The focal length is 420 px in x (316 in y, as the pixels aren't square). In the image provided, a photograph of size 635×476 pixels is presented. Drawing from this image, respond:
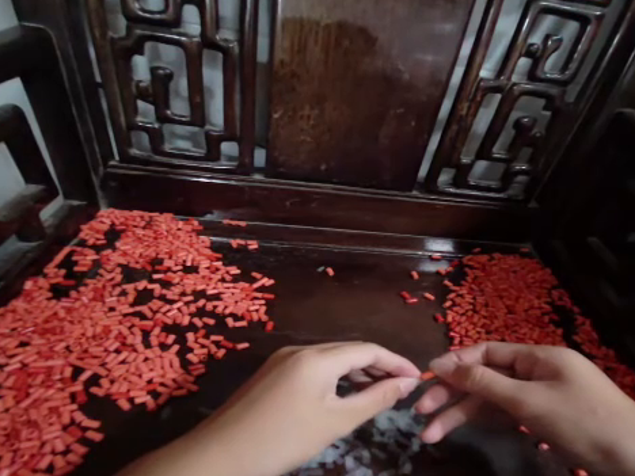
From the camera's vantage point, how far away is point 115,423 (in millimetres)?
284

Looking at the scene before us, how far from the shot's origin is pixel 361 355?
24.1cm

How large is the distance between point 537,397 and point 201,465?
0.176 meters

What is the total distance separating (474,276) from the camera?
1.596 ft

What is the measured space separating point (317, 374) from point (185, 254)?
298 mm

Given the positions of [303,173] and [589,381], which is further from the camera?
[303,173]

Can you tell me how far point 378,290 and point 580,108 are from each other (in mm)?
335

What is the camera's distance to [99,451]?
265 mm

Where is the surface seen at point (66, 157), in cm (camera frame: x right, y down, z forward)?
(-25.5, -10.4, 48.3)

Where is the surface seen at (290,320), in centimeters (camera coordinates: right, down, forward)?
(-2.4, 10.7, 39.4)

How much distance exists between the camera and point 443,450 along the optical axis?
27.9cm

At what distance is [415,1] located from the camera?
0.409 m

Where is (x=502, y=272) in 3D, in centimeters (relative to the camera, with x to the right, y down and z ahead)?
(22.7, 5.7, 49.6)

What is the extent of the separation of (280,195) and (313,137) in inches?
3.84

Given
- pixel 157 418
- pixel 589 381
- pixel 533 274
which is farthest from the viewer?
pixel 533 274

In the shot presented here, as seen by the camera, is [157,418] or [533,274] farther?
[533,274]

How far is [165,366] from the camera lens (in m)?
0.328

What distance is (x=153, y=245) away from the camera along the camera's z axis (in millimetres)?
481

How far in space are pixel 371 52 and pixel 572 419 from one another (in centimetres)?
42.7

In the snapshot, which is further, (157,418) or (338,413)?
(157,418)

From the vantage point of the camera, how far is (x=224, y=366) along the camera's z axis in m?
0.335

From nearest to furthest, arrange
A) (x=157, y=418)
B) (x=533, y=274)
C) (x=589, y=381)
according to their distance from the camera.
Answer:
(x=589, y=381) → (x=157, y=418) → (x=533, y=274)

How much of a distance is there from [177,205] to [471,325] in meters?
0.387
